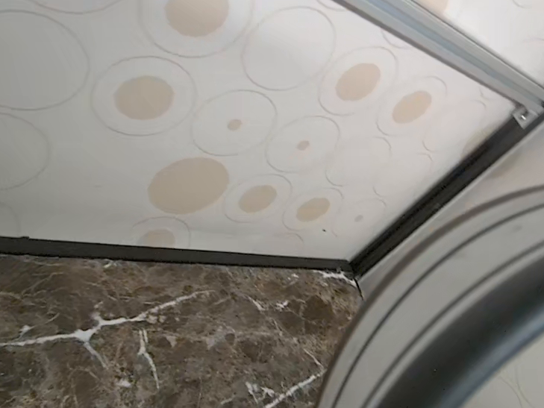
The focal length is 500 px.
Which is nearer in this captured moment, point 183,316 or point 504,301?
point 504,301

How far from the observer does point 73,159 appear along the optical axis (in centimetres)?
56.6

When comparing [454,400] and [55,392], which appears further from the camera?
[55,392]

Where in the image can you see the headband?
(380, 350)

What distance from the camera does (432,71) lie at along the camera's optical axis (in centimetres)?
62.7

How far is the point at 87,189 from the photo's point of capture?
1.996ft

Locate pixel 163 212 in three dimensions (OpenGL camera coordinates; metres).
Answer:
(-0.143, -0.011, -0.689)

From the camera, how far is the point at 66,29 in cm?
44.8

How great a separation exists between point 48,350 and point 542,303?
0.56 metres

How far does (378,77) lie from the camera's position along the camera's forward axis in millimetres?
610

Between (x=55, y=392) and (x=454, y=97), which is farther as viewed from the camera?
(x=454, y=97)

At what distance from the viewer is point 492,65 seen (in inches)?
24.05

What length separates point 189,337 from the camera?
0.65 meters

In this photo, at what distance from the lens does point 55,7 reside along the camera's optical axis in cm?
43.1

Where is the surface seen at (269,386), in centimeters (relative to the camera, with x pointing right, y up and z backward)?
(-0.1, -22.7, -66.8)

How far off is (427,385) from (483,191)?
0.82 metres

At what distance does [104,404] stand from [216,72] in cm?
34.3

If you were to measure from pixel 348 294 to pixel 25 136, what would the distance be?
565 millimetres
